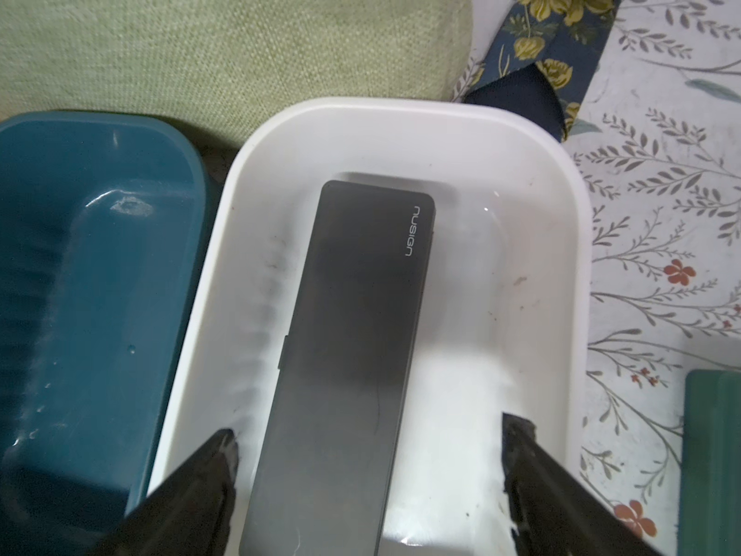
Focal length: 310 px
* **camera range to the white tub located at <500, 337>:** 7in
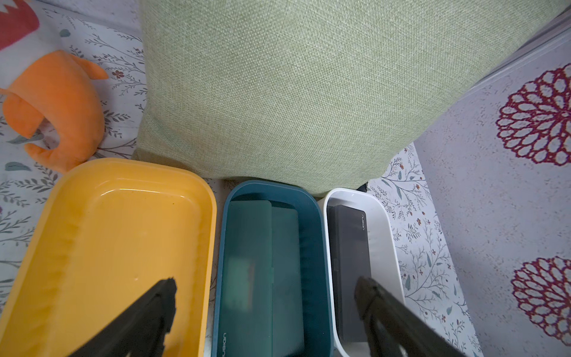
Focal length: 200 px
* **camera range to the orange plush toy:** 9in
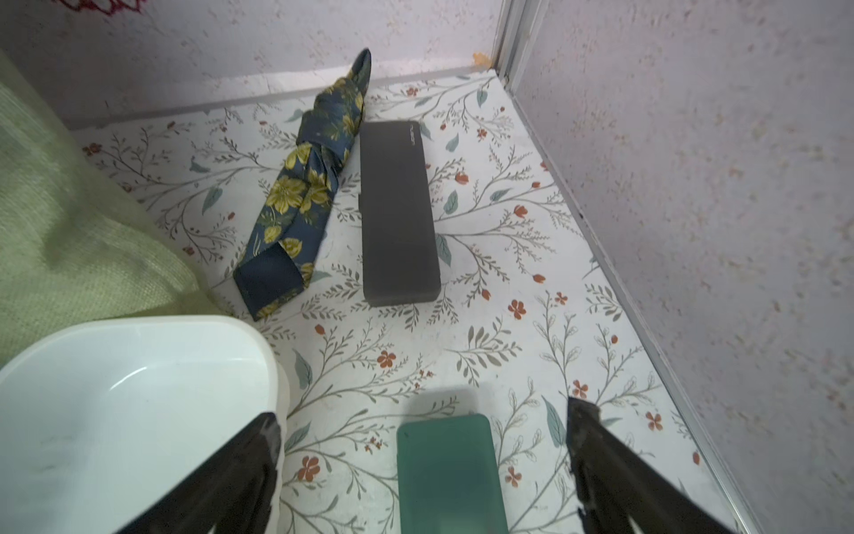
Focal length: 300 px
* **camera range to the black case located at <398, 234>:** 11in
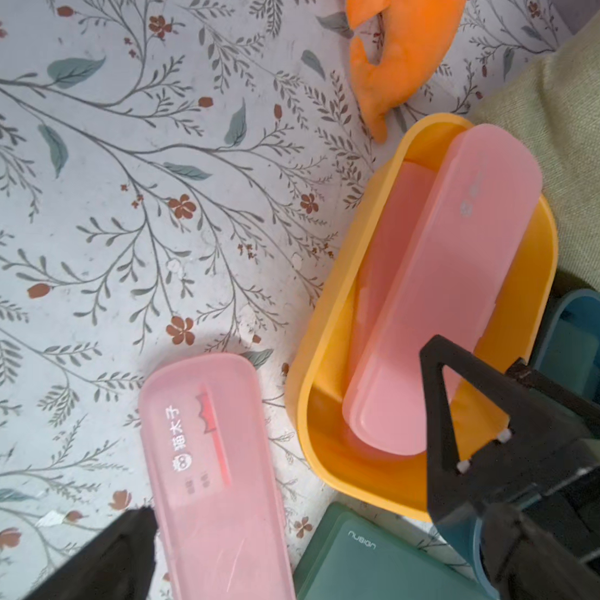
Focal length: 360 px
* **camera range to the translucent pink pencil case located at <477, 212>:** 9in
